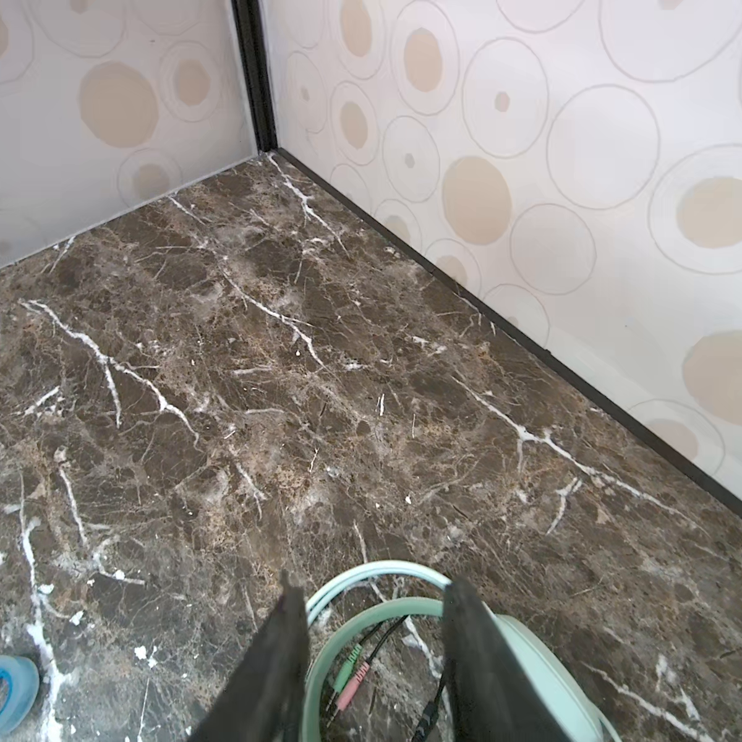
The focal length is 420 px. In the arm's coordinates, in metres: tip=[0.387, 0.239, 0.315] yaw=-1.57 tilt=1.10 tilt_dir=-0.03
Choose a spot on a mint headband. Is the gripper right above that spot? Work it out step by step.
Mint headband: at (362, 617)
Where the gripper would land: (348, 665)
Offset right in the image ≈ 0.009 m
Offset up in the image ≈ 0.027 m
Image right, in the arm's axes = (cos(yaw), sin(yaw)) = (cos(-1.57), sin(-1.57)) = (0.001, -1.000)
Image up, in the arm's axes = (-sin(yaw), cos(yaw)) = (1.000, 0.001)
Move = offset right * image right + offset up * image up = 0.009 * (0.001, -1.000) + 0.027 * (1.000, 0.001) = (0.027, -0.009) m
New position = tip + move = (0.387, 0.239) + (0.027, -0.009) = (0.414, 0.230) m
Length of the move = sqrt(0.027^2 + (-0.009)^2) = 0.028 m
Lined up (within 0.02 m)? 0.028 >= 0.02, so no
